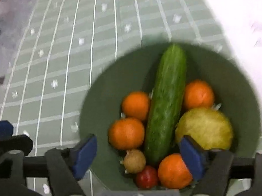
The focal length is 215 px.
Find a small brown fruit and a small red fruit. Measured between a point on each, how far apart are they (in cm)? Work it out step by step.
Small brown fruit: pixel (134, 161), depth ≈ 22.8 cm
Small red fruit: pixel (146, 177), depth ≈ 22.5 cm
Gap in the image plane ≈ 2.3 cm
Depth gap = 22.8 - 22.5 = 0.3 cm
Straight-line distance = sqrt(gap in the image plane^2 + depth gap^2) = sqrt(2.3^2 + 0.3^2) = 2.3 cm
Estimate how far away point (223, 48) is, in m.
0.340
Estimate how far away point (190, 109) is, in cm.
25.7
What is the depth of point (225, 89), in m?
0.249
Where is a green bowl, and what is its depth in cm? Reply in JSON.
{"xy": [236, 78], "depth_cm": 22.7}
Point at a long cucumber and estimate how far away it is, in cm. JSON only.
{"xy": [167, 101], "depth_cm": 24.7}
